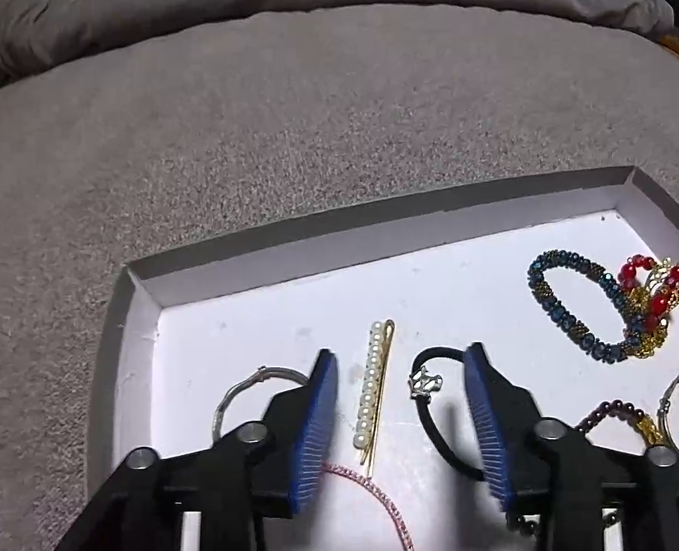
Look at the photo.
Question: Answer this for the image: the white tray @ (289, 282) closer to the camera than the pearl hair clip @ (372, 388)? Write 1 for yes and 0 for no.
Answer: 0

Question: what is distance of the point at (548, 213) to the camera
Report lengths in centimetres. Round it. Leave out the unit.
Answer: 19

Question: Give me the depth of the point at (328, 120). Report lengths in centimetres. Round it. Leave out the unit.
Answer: 29

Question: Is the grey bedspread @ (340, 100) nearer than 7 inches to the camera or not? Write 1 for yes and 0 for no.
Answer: 0

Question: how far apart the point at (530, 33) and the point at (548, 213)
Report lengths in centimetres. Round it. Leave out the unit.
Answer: 46

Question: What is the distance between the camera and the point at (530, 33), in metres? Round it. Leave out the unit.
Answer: 0.46

